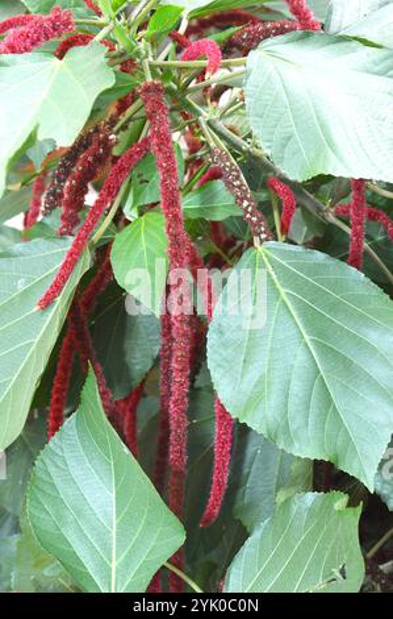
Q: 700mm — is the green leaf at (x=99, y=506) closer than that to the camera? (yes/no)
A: No.
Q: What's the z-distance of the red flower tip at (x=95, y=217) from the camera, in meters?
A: 1.022m.
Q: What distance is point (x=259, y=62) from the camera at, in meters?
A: 1.018m.
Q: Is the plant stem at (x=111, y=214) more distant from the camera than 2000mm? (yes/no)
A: No.
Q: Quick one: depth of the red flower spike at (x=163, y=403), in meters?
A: 1.106m.
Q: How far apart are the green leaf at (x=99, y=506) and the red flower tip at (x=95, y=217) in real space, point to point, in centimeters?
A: 22.4cm.
